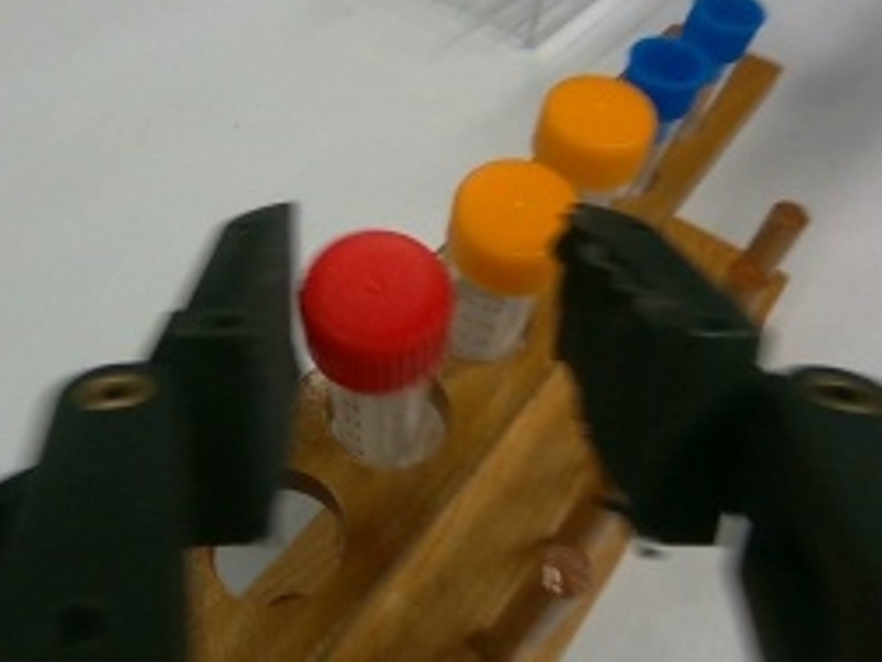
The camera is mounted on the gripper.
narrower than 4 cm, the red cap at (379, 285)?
yes

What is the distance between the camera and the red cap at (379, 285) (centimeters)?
About 8.7 cm.

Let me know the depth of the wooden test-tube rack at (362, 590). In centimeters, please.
Approximately 11.9 cm.

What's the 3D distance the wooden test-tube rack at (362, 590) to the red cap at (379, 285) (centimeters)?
I'd say 5.9 cm.

